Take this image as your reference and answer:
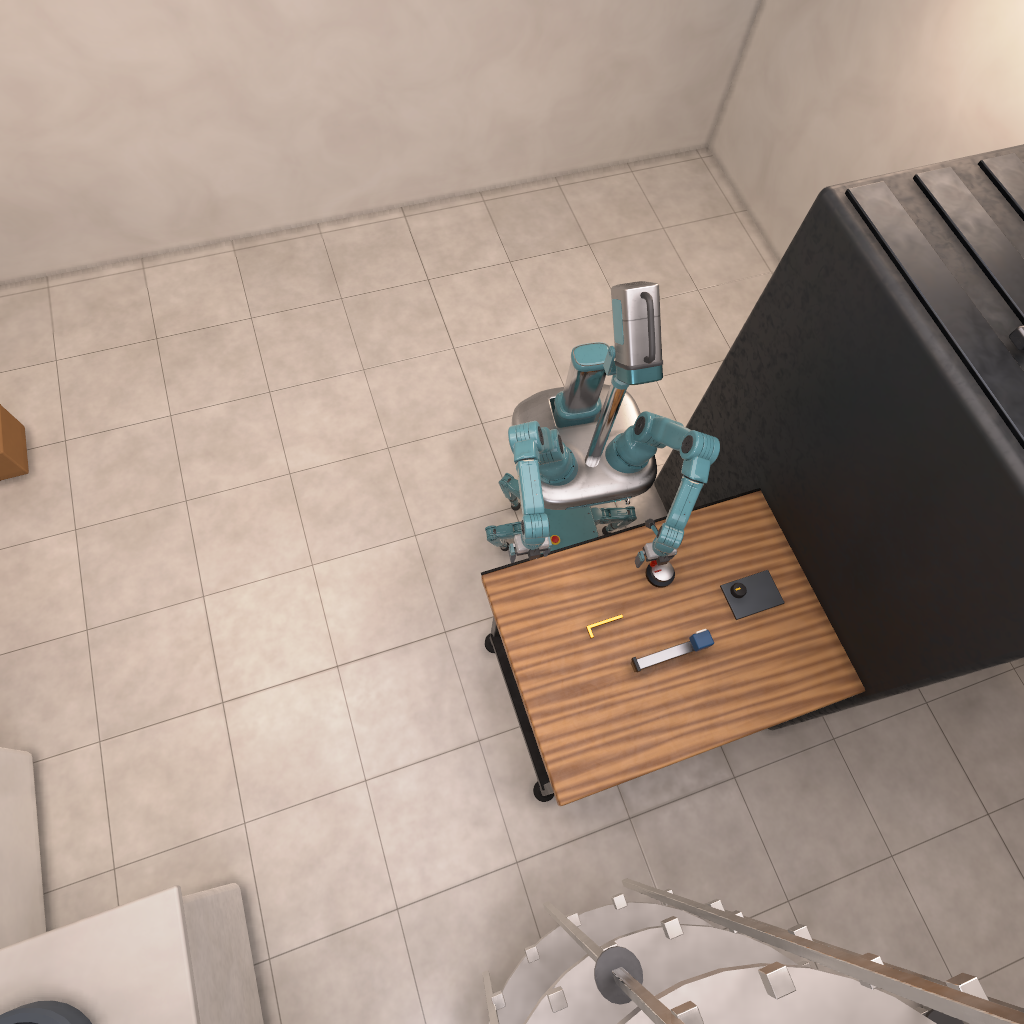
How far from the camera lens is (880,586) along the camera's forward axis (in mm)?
2127

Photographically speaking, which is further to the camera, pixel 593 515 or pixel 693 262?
pixel 693 262

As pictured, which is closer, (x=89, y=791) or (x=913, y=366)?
(x=913, y=366)

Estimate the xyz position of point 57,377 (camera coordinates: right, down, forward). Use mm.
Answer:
(-2337, -692, 3613)

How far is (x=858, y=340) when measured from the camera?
1.93m

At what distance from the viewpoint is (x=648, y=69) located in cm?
396.1

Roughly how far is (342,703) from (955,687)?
2812mm

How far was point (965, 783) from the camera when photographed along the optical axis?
310.1 cm

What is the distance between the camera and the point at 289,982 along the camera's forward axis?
2640 mm

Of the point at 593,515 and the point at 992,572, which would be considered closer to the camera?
the point at 992,572

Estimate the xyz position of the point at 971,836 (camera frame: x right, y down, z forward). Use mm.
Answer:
(1970, 1391, 3013)

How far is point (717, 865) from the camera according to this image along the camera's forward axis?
9.515ft

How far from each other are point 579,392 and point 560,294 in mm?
1812

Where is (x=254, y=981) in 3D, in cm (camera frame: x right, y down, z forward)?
(-94.9, 173.1, 259.0)

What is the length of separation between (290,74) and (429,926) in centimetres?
381.1

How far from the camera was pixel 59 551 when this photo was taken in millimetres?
3246

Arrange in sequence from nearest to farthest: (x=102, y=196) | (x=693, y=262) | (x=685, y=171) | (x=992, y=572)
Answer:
(x=992, y=572)
(x=102, y=196)
(x=693, y=262)
(x=685, y=171)

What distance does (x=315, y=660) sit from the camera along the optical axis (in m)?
3.12

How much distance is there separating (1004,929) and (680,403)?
2713 millimetres

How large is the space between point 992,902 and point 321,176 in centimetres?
471.6

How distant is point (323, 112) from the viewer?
355.4 centimetres

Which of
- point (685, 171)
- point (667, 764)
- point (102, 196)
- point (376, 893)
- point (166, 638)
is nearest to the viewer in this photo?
point (667, 764)

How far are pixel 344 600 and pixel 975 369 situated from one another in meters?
2.56
